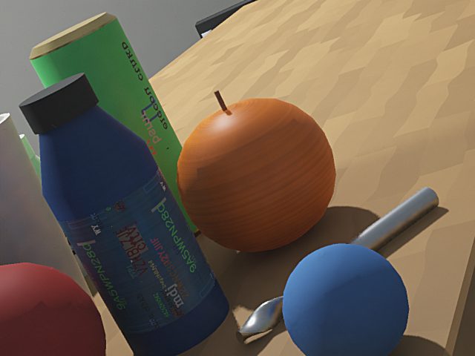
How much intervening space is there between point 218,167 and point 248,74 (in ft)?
1.55

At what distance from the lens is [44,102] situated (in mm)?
320

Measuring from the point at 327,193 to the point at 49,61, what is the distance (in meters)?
0.16

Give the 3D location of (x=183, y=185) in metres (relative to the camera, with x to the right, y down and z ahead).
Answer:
(-0.025, 0.003, 0.383)

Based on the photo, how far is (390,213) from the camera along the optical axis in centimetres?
35.4

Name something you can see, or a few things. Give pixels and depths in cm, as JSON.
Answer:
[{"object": "ball", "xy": [345, 303], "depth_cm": 25.6}]

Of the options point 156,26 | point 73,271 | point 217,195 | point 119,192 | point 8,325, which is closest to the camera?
point 8,325

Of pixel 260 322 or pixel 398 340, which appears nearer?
pixel 398 340

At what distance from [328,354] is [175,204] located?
0.371 ft

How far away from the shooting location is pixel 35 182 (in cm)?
40.5

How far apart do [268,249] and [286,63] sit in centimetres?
43.2

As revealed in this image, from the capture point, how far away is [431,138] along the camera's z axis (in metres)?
0.44

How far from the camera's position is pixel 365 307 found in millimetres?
256

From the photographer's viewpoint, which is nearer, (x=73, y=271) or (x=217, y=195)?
(x=217, y=195)

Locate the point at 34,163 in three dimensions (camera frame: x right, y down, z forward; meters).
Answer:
(-0.120, -0.009, 0.479)

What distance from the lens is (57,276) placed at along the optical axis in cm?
33.0

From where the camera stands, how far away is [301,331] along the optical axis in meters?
0.26

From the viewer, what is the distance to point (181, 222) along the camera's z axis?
1.141ft
